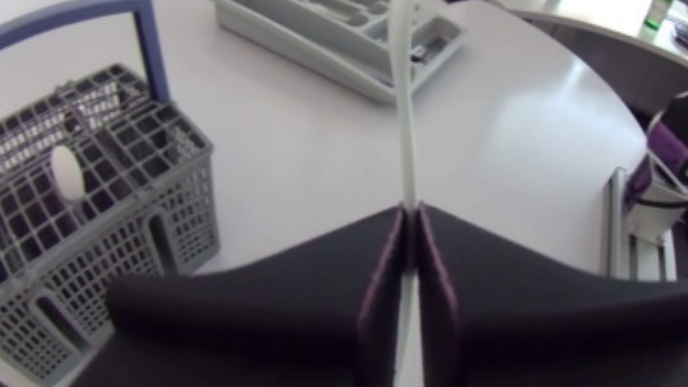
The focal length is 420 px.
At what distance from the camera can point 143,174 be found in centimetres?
25.5

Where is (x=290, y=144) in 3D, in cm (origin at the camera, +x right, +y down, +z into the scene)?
(-5.9, -5.2, 46.5)

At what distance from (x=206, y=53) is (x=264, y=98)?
135 mm

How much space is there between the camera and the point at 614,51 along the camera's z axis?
1.72 m

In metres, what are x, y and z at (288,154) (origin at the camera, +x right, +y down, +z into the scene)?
(-0.060, -0.041, 0.453)

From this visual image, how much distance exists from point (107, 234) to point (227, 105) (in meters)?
0.29

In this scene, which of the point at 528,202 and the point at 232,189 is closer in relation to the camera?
the point at 232,189

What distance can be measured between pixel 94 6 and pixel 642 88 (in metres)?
2.36

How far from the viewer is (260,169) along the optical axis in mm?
433

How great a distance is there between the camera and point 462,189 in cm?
45.4

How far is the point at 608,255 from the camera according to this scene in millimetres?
383

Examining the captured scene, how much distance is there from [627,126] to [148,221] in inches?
27.88

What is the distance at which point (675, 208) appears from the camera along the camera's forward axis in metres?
0.34

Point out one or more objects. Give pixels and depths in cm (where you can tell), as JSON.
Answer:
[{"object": "basket", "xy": [6, 242]}, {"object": "white-handled utensil", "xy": [66, 171], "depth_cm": 21.6}]

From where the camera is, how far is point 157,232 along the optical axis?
28.6 cm

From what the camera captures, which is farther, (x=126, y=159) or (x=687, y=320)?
(x=126, y=159)

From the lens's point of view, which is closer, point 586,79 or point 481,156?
point 481,156

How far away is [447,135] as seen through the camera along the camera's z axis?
51.6cm
